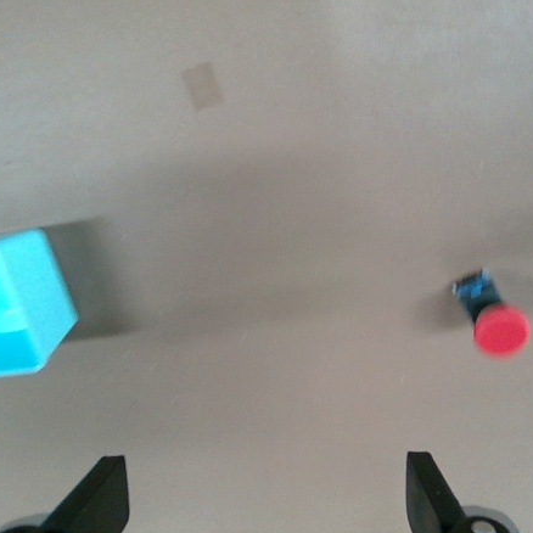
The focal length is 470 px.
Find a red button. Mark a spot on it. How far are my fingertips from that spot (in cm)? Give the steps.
Where the fingertips would meet: pixel (269, 464), depth ≈ 16.4 cm
Red button: pixel (503, 329), depth ≈ 32.8 cm
Forward = object depth − fingertip depth = 32.8 − 16.4 = 16.4 cm
Right of the fingertips ≈ 15.3 cm
Down from the fingertips ≈ -3.2 cm
Total distance = √(forward² + right² + down²) = √(16.4² + 15.3² + (-3.2)²) = 22.7 cm
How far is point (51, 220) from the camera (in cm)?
40.2
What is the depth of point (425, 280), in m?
0.40
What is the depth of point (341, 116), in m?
0.35
